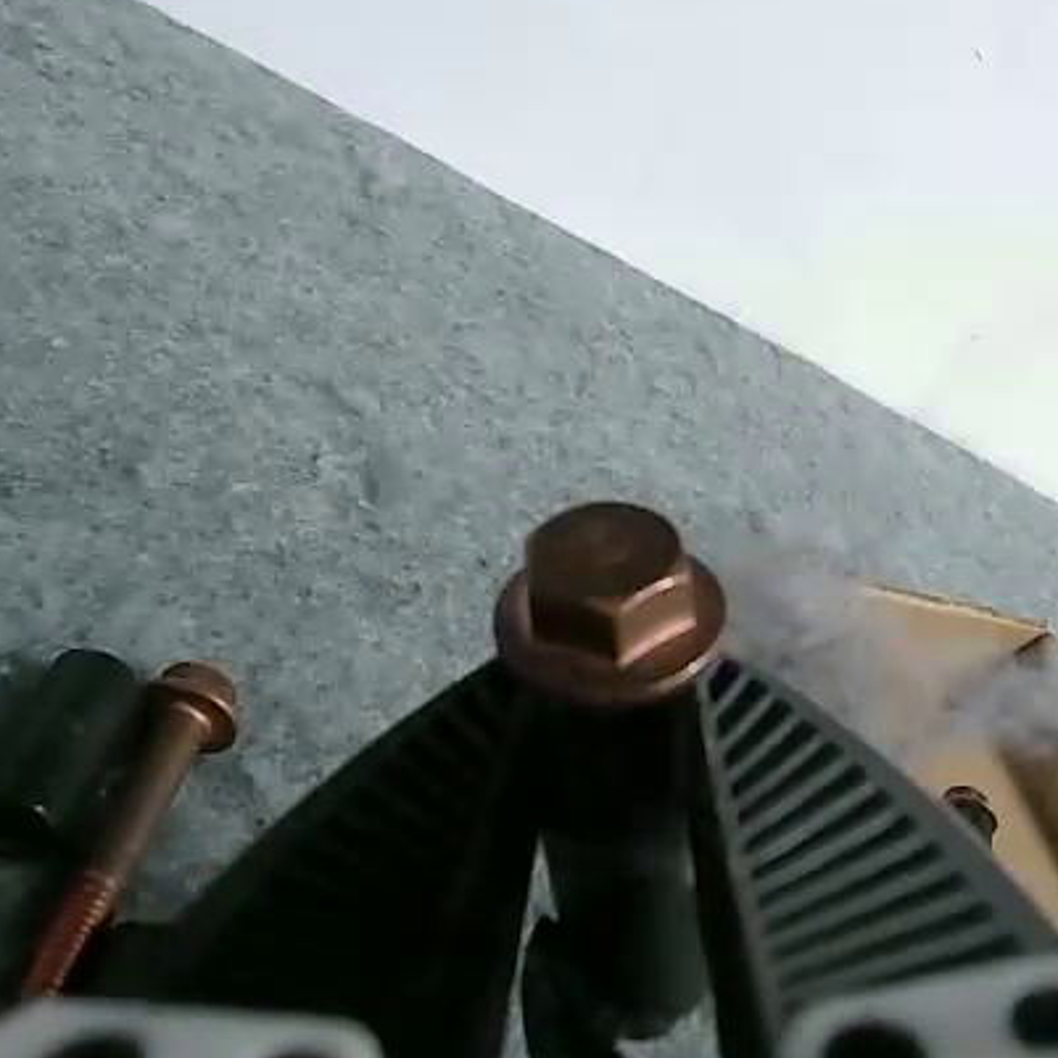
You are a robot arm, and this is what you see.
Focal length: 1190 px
Confirm or deny: the copper-coloured bolt seen at 610,621 is wider than 4.8 centimetres.
Answer: No.
I need to know which of the copper bolt seen at 193,700 and the copper-coloured bolt seen at 610,621 is farther from the camera.
Answer: The copper bolt.
